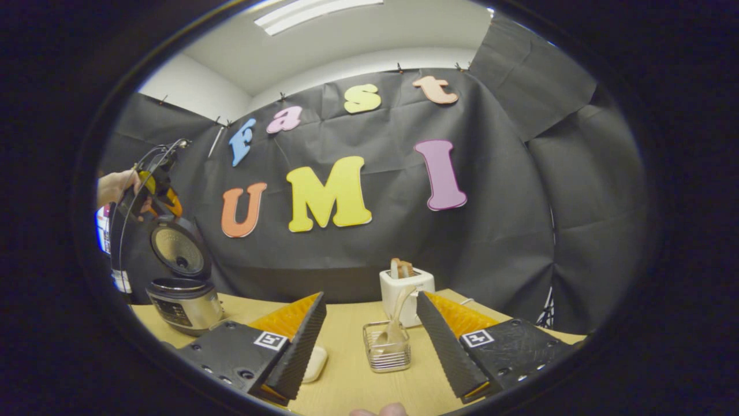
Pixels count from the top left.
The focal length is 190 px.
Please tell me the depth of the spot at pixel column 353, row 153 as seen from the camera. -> 75.6 cm
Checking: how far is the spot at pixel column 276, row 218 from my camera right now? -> 76.6 cm
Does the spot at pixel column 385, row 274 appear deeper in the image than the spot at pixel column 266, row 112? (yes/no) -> No
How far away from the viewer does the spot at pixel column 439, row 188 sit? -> 65.4 cm
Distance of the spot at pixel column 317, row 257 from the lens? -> 70.3 cm
